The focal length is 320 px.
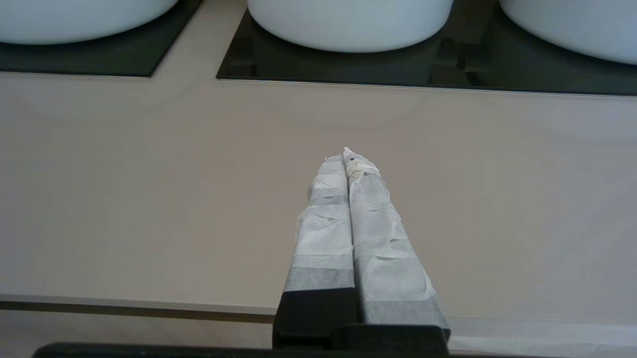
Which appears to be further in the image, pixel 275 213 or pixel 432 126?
pixel 432 126

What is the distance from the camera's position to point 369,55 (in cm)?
41.2

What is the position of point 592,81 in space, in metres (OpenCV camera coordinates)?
(0.326, -0.118, 0.378)

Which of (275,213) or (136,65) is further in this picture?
(136,65)

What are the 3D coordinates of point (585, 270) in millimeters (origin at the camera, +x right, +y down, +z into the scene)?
(196, 67, 233)

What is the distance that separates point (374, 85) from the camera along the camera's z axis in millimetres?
375

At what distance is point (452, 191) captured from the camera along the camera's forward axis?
279 mm

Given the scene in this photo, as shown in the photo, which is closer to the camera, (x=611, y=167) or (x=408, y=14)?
(x=611, y=167)

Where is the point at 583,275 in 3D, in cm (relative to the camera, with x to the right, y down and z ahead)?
(19.3, 6.9, 23.1)

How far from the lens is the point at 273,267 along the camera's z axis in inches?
9.27

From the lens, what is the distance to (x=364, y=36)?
393 millimetres

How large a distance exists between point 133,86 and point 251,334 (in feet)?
1.062

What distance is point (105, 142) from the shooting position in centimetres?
31.9

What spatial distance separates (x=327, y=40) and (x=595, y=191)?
32.4 cm

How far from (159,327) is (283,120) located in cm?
21.5

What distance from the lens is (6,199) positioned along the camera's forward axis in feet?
0.905

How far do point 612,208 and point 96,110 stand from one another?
511 mm

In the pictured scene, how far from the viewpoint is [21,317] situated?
214mm

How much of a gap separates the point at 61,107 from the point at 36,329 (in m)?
0.251

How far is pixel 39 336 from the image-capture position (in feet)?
0.684

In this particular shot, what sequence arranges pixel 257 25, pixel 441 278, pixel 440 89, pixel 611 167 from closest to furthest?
pixel 441 278 < pixel 611 167 < pixel 440 89 < pixel 257 25

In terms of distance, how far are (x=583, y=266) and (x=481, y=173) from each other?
4.04 inches

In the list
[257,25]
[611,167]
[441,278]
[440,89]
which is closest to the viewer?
[441,278]
